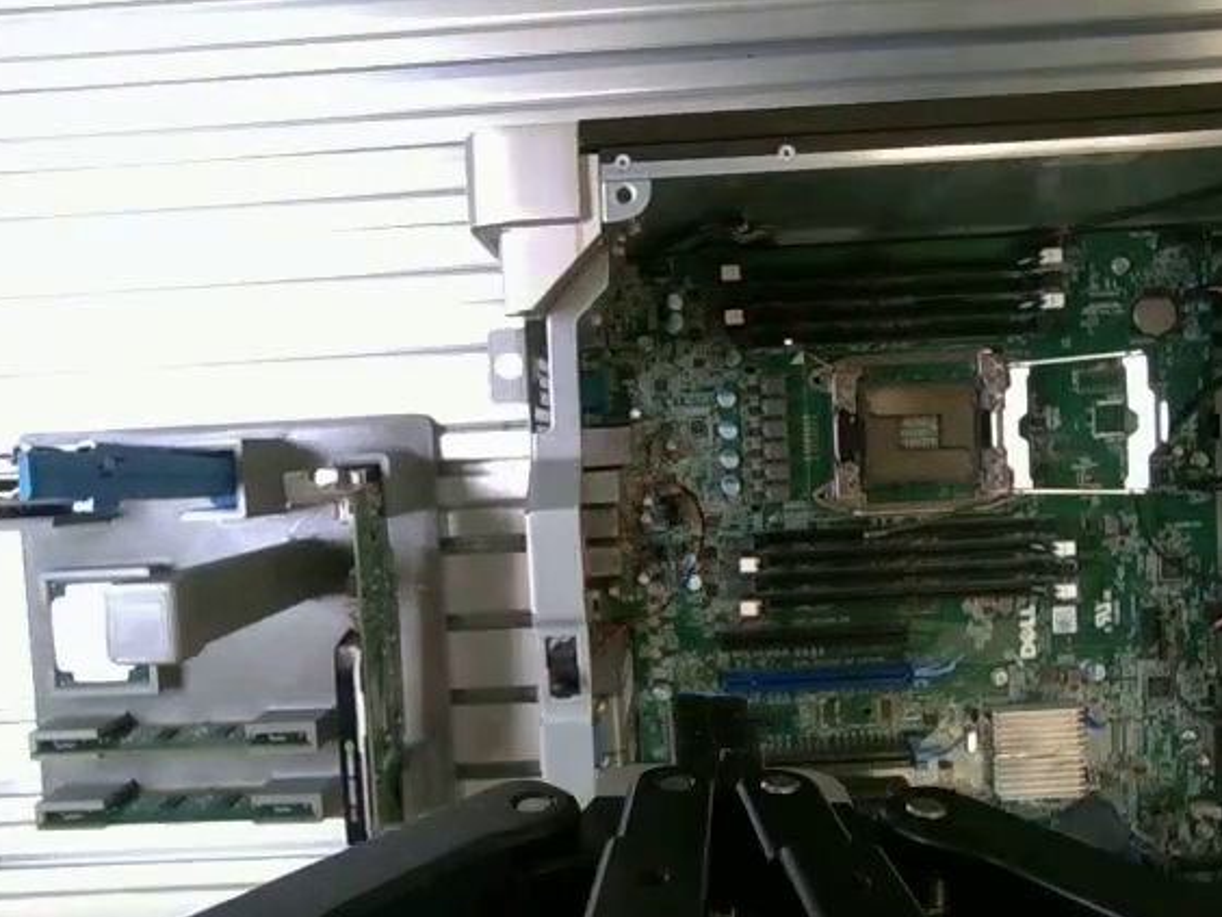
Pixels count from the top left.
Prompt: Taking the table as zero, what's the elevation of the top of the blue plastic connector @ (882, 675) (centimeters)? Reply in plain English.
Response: Its top is 2.0 cm up.

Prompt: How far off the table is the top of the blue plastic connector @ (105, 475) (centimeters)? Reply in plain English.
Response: Its top is 16.5 cm up.

